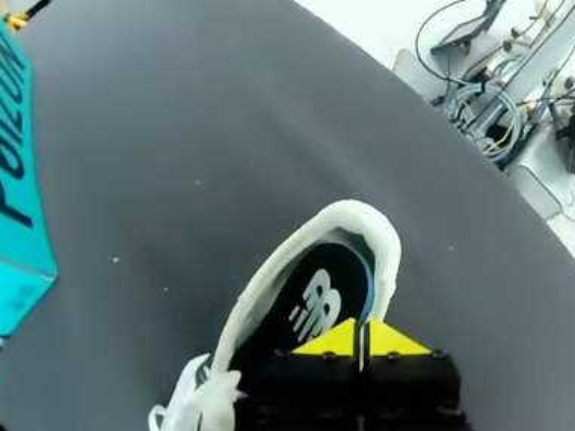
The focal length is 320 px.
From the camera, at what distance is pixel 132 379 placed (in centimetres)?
23.6

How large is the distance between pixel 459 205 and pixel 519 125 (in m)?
0.856

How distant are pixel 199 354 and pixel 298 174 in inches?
7.12

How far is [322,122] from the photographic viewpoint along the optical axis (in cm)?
30.5

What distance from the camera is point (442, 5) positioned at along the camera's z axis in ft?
4.653

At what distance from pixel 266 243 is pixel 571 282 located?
32.6cm

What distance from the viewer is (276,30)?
0.354m

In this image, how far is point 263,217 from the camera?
275 mm

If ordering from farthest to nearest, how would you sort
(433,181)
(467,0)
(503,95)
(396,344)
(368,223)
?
(467,0) > (503,95) > (433,181) > (368,223) > (396,344)

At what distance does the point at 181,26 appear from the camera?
1.204ft

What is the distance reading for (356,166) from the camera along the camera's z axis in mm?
288

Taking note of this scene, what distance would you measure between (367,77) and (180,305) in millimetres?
300

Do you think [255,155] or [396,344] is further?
[255,155]

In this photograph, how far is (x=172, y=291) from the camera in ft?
0.849

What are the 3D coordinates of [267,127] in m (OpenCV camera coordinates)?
(-0.021, -0.086, 0.304)

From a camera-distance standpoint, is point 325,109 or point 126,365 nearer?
point 126,365

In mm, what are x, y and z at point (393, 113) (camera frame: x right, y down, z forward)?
(107, -107, 307)

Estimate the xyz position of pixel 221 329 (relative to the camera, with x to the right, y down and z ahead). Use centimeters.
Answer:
(-5.8, 9.2, 24.8)

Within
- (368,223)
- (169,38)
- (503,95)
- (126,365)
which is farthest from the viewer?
(503,95)

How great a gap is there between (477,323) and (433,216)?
0.109 m

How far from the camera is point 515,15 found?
1.412 meters

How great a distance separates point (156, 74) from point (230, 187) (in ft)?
0.621

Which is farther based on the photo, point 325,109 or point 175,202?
point 325,109
